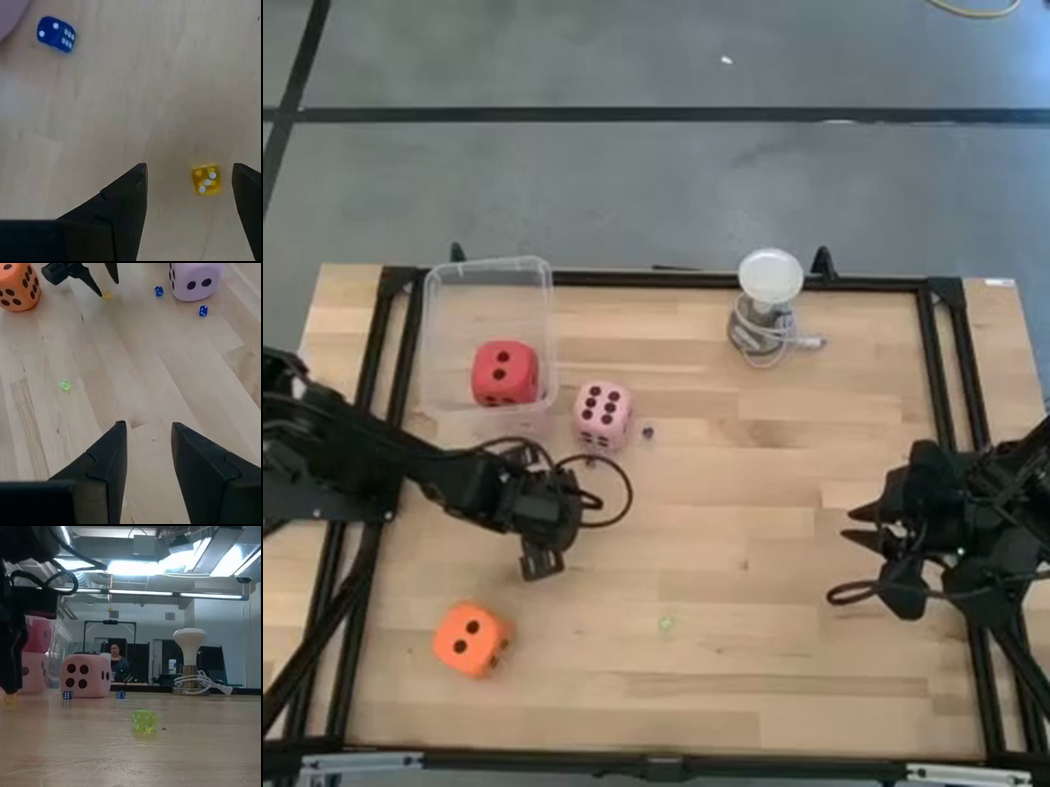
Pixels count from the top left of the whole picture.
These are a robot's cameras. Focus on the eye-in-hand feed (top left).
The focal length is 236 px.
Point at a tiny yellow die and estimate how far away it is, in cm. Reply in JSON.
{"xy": [206, 180], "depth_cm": 13.0}
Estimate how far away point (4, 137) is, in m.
0.14
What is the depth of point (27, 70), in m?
0.14
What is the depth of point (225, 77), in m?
0.13
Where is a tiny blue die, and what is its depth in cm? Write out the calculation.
Pixel: (56, 33)
Edge pixels: (50, 47), (61, 21)
Apparent span = √((61 − 50)² + (47 − 21)²) = 28 px
True span ≈ 1.4 cm
Depth = focal length × true span ÷ apparent span = 236 × 1.4 ÷ 28 = 11.8 cm
